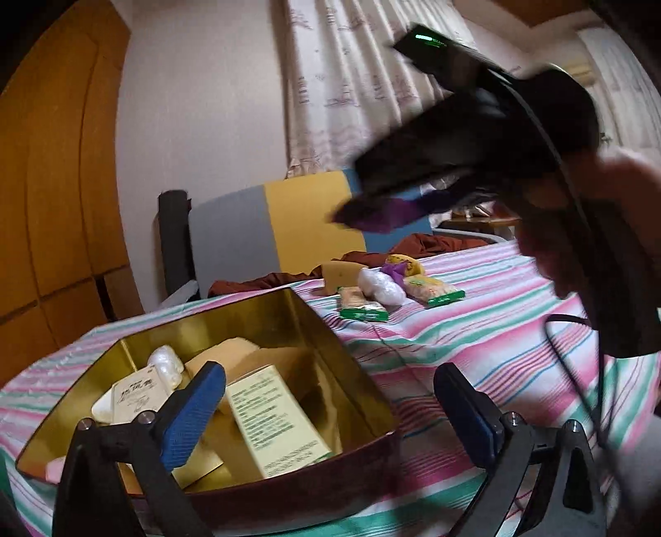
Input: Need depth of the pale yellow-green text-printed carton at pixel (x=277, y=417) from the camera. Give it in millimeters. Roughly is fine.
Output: 104 mm
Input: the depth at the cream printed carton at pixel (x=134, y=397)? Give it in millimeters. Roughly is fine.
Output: 122 mm
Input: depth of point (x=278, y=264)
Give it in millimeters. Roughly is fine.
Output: 1042 mm
